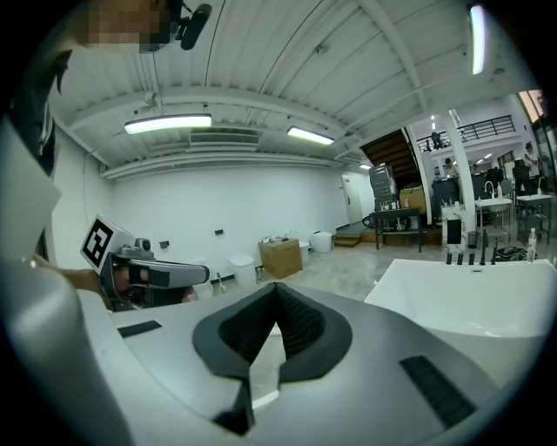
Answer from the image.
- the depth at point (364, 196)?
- 5.51 metres
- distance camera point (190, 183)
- 2.38 metres
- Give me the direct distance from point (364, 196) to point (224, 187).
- 5.93 metres
